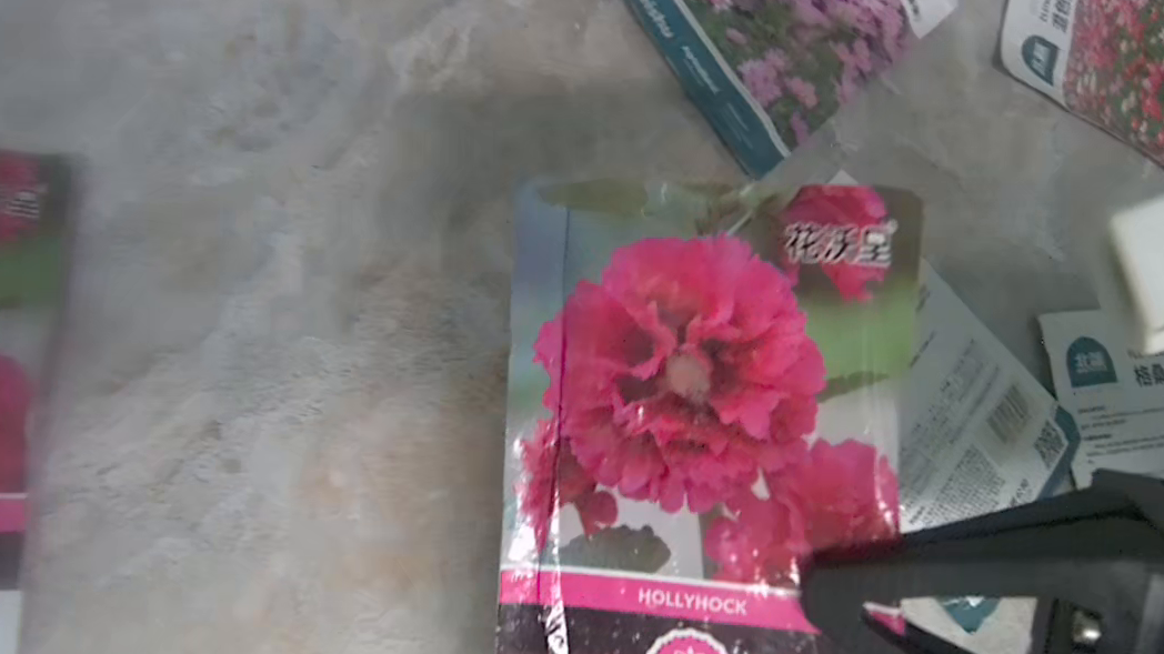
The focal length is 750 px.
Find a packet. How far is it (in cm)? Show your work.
Pixel: (709, 369)
Edges: (505, 504), (899, 525)
Apparent span = √((899 - 505)² + (525 - 504)²) = 395 px
Real span ≈ 10.5 cm
Depth = focal length × real span / apparent span = 750 × 10.5 / 395 = 19.9 cm
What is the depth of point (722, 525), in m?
0.20
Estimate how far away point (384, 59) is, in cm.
29.3
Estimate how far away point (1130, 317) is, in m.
0.16
